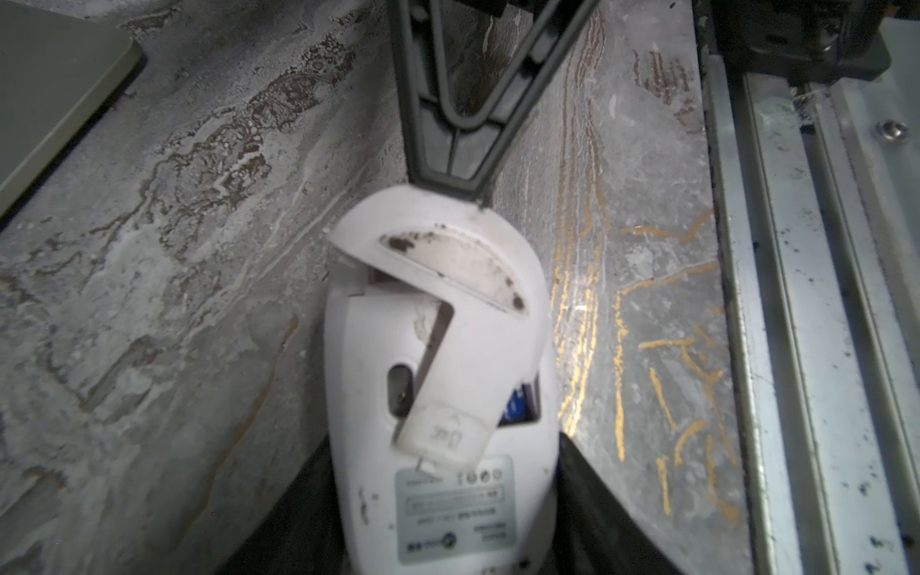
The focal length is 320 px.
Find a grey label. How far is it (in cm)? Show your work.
Pixel: (455, 511)
Edges: (397, 517), (514, 501)
Apparent size = sqrt((514 - 397)^2 + (517 - 501)^2) = 118 px
True size: about 2.7 cm
Distance = focal length * true size / apparent size = 320 * 2.7 / 118 = 7.3 cm
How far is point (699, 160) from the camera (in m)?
0.14
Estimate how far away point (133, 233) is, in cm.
12.4
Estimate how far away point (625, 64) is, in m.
0.16
